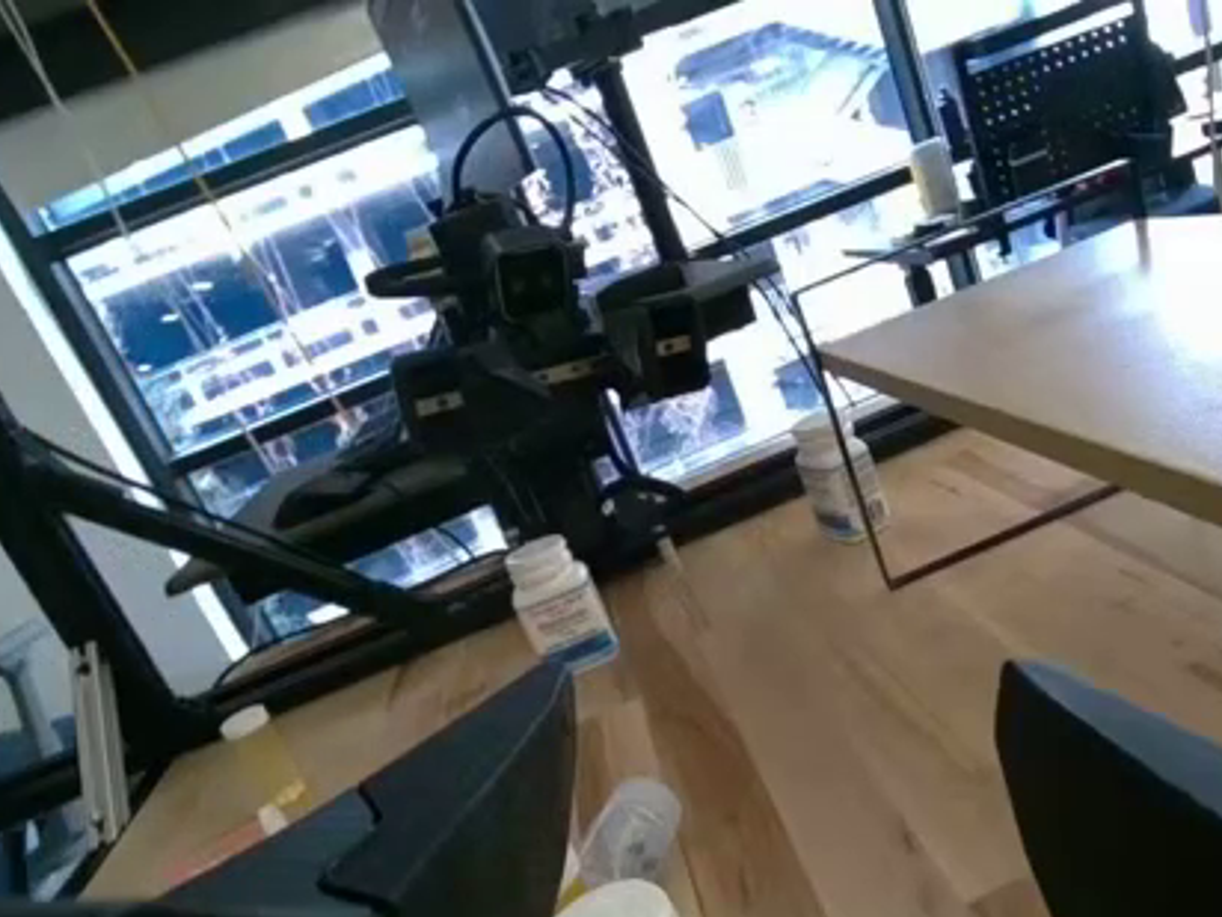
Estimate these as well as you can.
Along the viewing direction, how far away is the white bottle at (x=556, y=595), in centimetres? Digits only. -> 59.9
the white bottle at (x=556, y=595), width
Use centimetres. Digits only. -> 4.8
